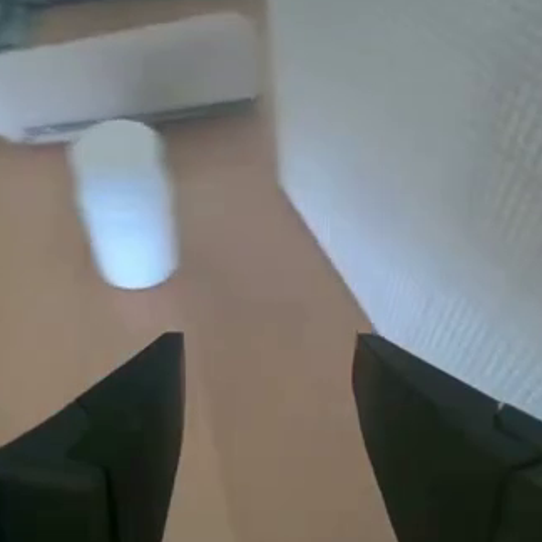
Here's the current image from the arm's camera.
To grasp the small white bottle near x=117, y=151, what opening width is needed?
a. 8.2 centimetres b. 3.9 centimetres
b
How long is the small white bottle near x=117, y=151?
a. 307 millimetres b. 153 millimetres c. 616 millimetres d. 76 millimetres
d
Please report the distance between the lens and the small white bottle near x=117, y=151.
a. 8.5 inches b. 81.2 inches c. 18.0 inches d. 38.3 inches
a
